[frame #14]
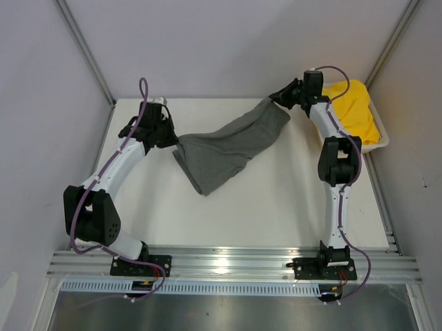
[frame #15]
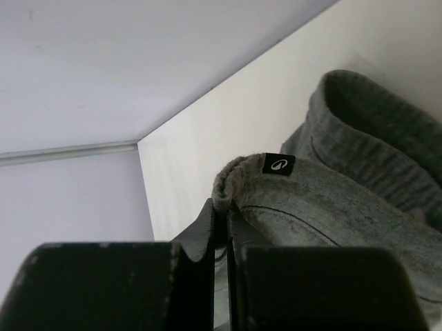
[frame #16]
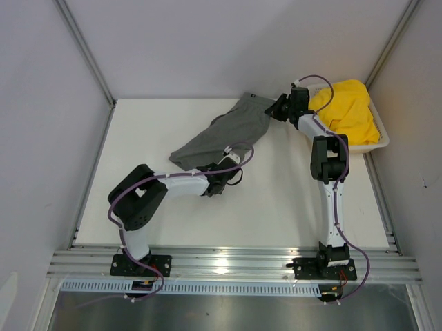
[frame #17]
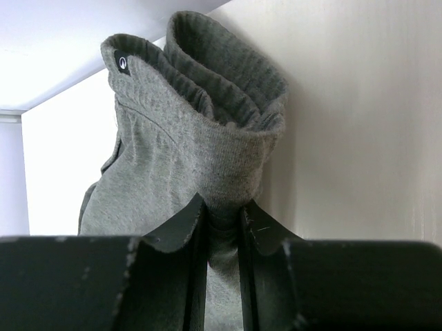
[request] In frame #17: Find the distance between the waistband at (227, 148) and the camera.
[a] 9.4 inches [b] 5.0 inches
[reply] b
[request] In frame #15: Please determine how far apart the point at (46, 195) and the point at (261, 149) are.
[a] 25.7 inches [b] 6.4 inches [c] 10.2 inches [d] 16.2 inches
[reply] a
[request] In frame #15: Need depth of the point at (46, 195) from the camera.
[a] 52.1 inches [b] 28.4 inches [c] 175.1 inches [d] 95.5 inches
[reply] b
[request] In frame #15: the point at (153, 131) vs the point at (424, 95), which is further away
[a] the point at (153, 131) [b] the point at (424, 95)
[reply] a
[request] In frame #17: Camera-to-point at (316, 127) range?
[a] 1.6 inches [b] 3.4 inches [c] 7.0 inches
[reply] c
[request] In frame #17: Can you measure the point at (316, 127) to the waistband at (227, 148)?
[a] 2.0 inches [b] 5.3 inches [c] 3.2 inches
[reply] c
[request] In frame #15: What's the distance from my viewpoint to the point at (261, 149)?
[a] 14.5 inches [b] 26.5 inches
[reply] a
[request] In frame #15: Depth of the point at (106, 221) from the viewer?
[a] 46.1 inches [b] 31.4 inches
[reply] b
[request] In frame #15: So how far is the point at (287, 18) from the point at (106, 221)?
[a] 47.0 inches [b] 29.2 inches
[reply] b
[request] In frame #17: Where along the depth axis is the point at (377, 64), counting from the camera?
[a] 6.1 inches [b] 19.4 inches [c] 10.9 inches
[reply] a
